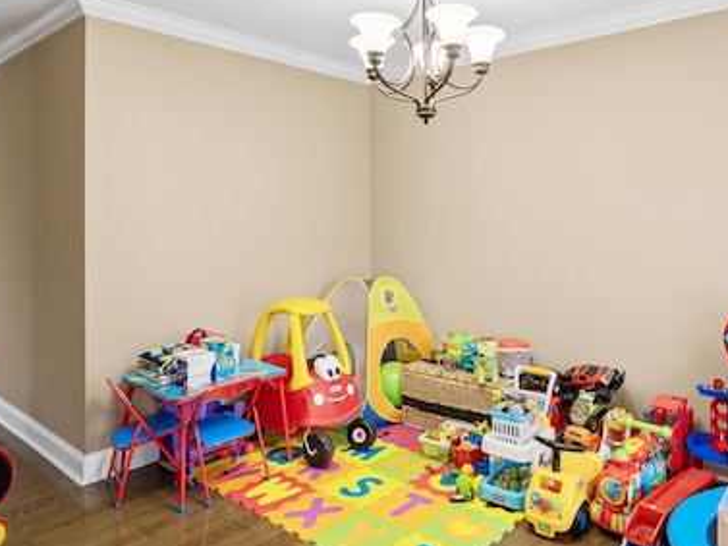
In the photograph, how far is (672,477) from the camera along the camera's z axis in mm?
2645

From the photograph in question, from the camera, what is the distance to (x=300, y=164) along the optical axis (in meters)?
4.08

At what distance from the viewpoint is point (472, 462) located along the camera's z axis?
3.04 metres

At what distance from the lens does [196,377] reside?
300 centimetres

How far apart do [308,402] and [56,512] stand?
1242 millimetres

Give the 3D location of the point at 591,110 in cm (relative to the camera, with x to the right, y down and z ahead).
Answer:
(136, -97, 313)

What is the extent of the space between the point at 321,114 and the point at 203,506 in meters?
2.62

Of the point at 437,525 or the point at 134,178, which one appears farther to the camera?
the point at 134,178

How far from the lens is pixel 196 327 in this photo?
3633 mm

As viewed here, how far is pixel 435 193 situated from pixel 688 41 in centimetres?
192

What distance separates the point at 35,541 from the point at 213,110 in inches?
92.4

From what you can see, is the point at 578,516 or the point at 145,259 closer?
the point at 578,516

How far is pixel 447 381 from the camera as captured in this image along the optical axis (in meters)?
3.55

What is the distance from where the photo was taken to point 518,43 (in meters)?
3.39

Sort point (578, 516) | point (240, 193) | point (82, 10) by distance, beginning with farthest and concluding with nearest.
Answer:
1. point (240, 193)
2. point (82, 10)
3. point (578, 516)

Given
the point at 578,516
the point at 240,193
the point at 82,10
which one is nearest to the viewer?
the point at 578,516

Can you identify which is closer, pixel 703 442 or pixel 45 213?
pixel 703 442

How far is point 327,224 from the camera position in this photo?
169 inches

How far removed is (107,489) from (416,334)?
6.61ft

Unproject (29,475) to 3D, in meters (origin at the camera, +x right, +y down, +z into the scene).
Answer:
(-1.75, 1.06, 3.43)

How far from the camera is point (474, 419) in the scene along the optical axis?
3447mm

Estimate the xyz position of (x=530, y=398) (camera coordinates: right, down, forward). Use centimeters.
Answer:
(90, 66, 300)

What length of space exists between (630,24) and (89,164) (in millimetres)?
3029
